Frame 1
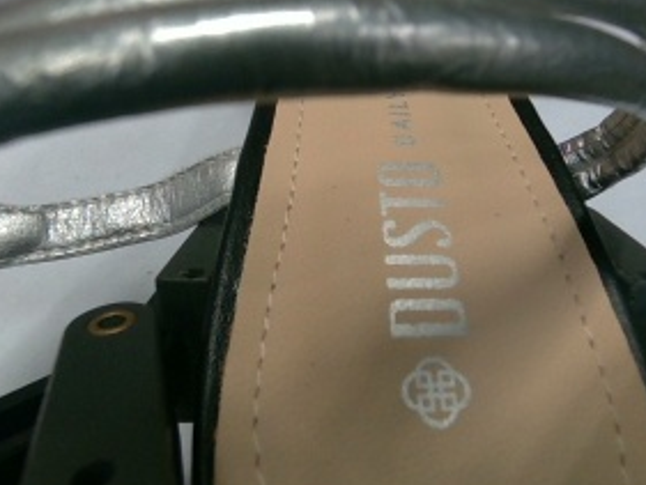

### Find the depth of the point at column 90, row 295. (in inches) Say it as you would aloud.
four inches

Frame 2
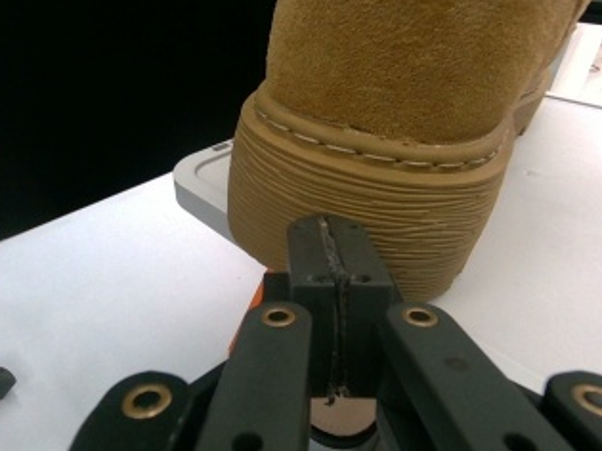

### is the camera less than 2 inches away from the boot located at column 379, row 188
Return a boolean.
false

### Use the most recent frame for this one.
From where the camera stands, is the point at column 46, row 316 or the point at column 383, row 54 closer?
the point at column 383, row 54

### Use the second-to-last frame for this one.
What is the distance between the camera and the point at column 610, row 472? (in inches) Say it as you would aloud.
two inches

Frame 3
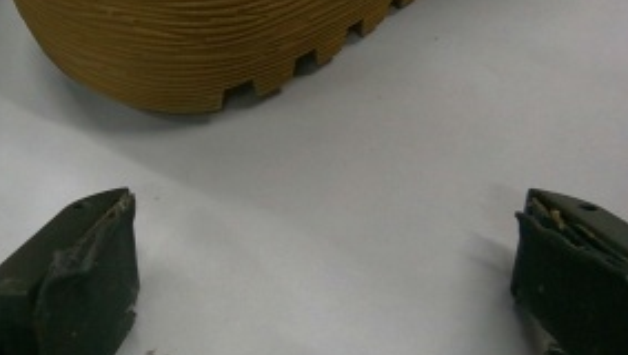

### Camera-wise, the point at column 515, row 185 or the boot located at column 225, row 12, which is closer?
the boot located at column 225, row 12

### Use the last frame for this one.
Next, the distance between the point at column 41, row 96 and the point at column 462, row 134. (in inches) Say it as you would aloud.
four inches

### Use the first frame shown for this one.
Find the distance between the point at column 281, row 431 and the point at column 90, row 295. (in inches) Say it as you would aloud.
three inches

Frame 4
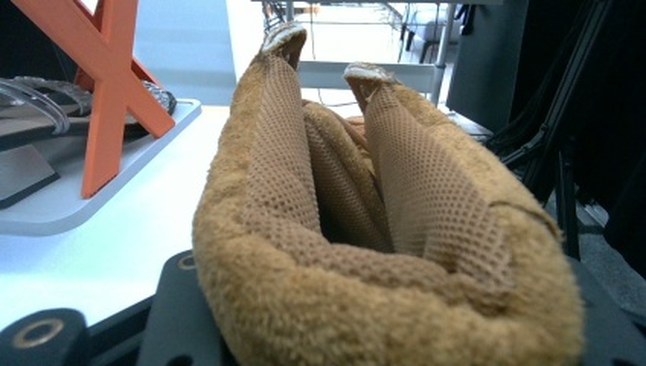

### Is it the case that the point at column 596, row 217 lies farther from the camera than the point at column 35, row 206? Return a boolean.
true

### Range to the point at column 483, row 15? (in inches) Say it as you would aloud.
fifty-eight inches

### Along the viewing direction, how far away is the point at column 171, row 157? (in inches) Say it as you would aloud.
thirteen inches

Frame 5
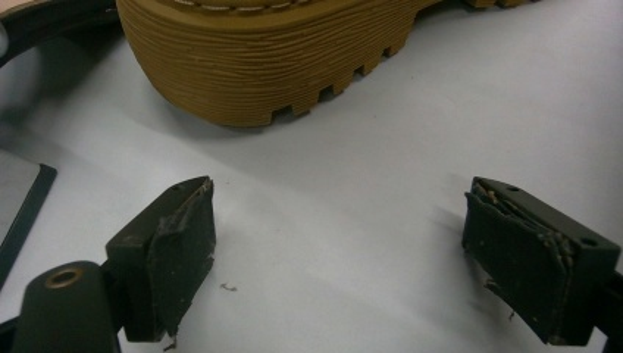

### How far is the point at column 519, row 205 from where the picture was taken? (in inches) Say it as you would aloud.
three inches

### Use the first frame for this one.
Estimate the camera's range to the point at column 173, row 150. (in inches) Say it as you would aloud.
five inches

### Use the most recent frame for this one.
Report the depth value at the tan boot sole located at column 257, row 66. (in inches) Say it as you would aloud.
four inches

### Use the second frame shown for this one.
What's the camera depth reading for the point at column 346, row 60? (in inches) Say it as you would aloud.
four inches

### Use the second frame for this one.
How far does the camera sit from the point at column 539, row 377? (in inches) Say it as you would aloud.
three inches

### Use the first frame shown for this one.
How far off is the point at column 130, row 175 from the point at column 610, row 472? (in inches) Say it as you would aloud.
five inches

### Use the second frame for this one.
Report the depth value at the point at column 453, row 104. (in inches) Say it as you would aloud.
four inches

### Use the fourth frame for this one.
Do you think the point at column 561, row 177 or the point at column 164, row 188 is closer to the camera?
the point at column 164, row 188

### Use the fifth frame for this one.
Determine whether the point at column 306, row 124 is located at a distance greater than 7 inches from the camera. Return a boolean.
false

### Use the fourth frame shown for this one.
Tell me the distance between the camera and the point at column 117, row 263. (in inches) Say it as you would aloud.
nine inches

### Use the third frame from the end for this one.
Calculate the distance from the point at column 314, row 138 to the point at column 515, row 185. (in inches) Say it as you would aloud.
two inches

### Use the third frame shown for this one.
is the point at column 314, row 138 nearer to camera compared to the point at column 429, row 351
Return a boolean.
false

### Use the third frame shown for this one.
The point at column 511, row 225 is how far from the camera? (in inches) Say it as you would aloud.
four inches

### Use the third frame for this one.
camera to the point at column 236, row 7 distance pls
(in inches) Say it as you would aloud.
four inches

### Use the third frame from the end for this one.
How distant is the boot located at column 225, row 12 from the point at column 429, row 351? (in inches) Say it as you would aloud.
three inches

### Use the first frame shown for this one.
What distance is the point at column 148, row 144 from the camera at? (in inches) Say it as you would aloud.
five inches

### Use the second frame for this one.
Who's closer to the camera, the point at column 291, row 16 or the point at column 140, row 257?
the point at column 291, row 16

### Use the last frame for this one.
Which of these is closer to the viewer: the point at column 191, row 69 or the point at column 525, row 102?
the point at column 191, row 69

